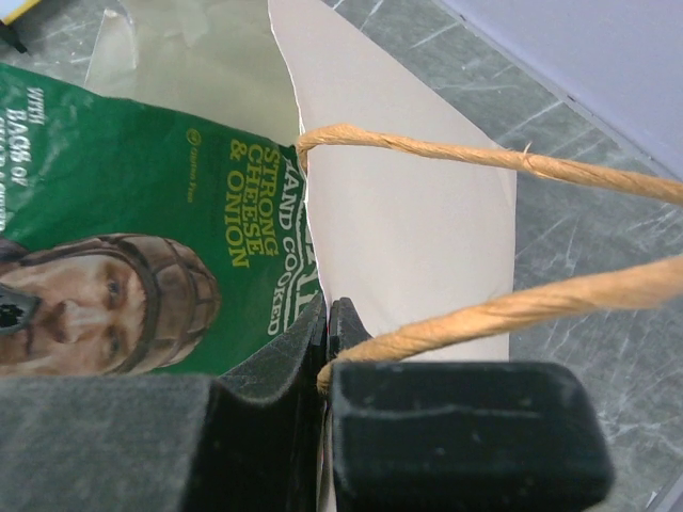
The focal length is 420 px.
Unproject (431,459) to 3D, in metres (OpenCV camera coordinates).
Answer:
(0.007, 0.017, 0.035)

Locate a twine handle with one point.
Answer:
[480, 160]

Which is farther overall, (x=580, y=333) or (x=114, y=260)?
(x=580, y=333)

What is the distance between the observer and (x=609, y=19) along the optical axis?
38.0 cm

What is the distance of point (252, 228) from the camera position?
9.91 inches

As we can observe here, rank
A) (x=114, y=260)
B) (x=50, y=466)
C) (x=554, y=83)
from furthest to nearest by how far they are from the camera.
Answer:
1. (x=554, y=83)
2. (x=114, y=260)
3. (x=50, y=466)

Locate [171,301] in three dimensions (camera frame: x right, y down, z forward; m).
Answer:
(-0.088, 0.024, 0.206)

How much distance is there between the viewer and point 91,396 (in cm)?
3.5

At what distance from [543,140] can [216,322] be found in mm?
407

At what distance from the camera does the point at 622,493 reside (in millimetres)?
412

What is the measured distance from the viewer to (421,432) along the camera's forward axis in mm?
36

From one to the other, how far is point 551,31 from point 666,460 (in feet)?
1.484

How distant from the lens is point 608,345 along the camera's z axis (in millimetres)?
432

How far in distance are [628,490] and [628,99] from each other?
39.7 cm

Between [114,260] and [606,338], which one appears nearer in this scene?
[114,260]

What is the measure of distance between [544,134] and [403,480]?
50.5cm

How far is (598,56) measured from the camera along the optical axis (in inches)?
16.51

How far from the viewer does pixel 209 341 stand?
0.767 feet
